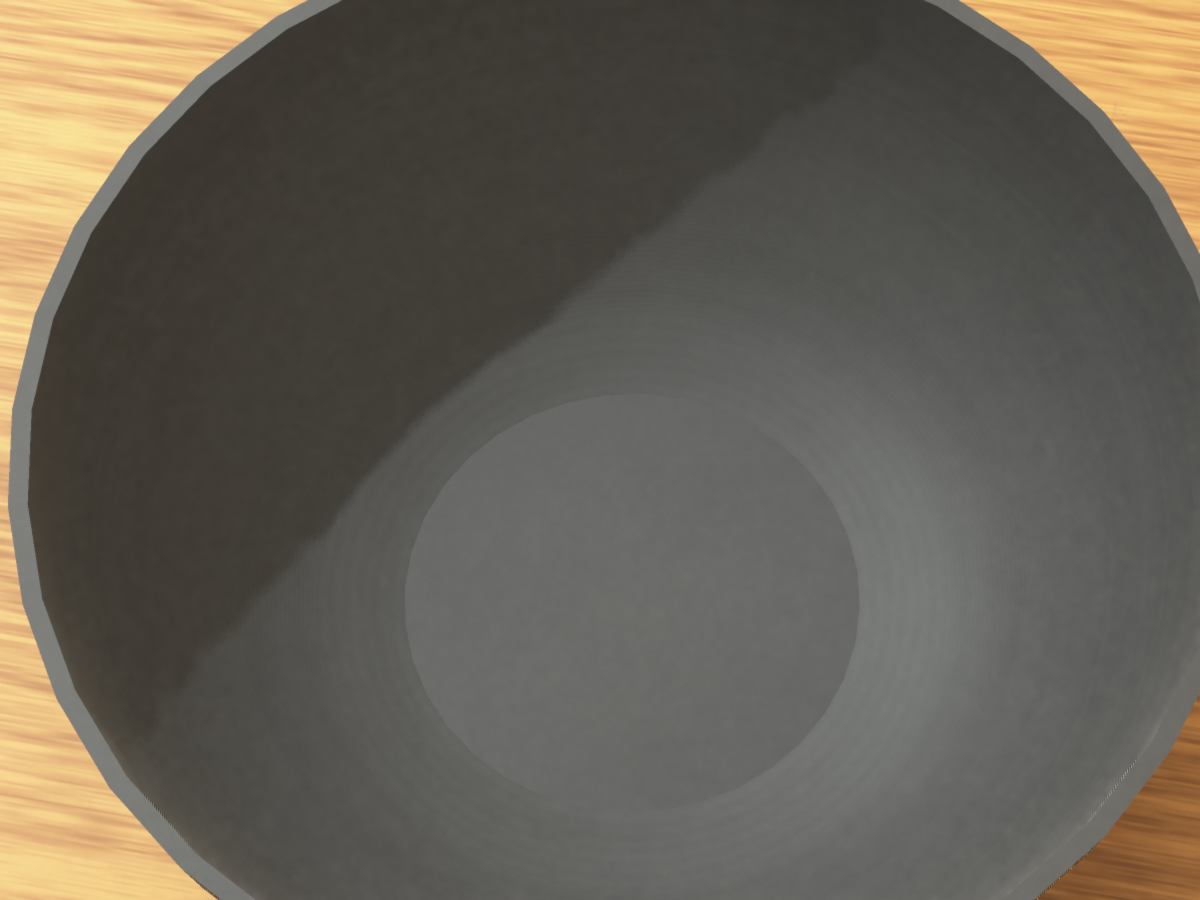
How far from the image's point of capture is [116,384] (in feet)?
1.931

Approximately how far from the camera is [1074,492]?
59.7 cm

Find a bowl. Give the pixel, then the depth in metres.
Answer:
(620, 458), 0.623 metres

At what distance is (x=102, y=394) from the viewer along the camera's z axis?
0.585m

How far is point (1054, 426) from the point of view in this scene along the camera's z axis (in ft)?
1.976

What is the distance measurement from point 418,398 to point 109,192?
0.074m

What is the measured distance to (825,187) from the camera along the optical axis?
0.621 m

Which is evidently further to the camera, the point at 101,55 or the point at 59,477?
the point at 101,55

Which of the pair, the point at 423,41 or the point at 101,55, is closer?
the point at 423,41

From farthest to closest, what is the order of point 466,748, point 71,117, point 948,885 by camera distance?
point 71,117 → point 466,748 → point 948,885

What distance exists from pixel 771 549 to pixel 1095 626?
60 mm

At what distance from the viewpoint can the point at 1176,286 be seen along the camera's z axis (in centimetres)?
57.2

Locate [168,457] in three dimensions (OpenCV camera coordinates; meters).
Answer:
(-0.070, 0.001, 0.598)

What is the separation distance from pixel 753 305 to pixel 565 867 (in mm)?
105

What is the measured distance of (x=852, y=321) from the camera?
624 mm

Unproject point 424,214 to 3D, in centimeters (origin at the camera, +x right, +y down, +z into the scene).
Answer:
(-3.0, -4.0, 62.3)

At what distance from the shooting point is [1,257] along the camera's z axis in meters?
0.647

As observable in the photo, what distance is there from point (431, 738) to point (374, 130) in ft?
0.333
